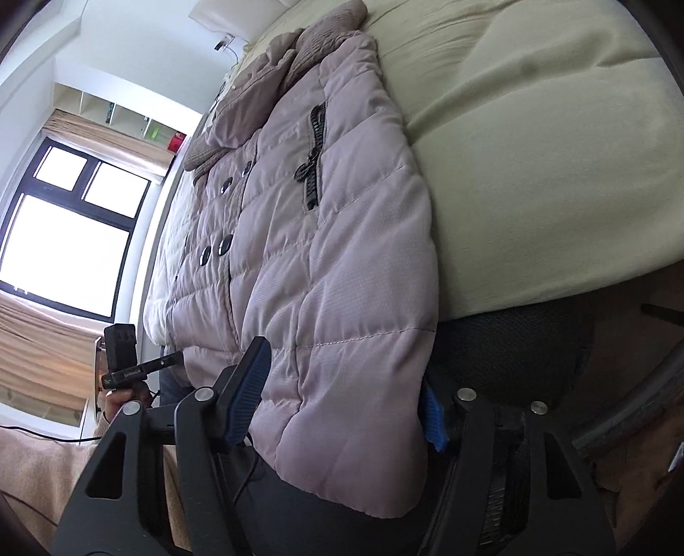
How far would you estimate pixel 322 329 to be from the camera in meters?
0.14

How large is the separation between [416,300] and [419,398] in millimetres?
42

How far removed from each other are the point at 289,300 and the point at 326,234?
53 mm

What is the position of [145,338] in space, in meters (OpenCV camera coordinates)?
(-1.145, 0.382, 1.271)

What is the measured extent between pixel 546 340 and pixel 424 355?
5.8 centimetres

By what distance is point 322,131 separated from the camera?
21.8 centimetres

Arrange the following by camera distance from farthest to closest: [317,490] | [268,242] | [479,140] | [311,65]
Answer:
[311,65] → [268,242] → [479,140] → [317,490]

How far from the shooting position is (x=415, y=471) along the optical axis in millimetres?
87

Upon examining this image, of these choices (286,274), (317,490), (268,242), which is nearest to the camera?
(317,490)

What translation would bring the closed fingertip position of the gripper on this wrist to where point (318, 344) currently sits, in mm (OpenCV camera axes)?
(-10, 2, 15)

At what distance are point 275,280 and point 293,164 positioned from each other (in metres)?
0.12

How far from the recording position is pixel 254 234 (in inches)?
9.59

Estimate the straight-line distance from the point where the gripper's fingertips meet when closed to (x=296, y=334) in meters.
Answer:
0.04

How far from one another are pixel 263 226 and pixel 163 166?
8.611 ft

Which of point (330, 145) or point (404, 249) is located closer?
point (404, 249)

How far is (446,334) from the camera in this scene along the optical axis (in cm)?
12.1

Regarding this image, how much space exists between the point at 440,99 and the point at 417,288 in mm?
145

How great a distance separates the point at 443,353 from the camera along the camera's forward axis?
11.9cm

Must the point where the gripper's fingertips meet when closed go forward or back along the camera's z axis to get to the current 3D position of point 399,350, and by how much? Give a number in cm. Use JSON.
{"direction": "back", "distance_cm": 2.4}

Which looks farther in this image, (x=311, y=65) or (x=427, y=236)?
(x=311, y=65)

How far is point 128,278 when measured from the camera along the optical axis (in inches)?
73.10

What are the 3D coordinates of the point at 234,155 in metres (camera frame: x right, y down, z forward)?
(-0.164, -0.196, 0.381)

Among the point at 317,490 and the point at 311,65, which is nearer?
the point at 317,490

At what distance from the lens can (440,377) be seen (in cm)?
9.5

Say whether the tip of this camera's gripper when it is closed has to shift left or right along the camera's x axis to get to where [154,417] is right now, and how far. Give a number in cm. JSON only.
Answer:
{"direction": "left", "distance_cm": 6.3}

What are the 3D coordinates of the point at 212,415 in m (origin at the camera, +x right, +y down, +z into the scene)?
(-0.040, 0.046, 0.072)

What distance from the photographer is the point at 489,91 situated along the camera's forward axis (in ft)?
0.40
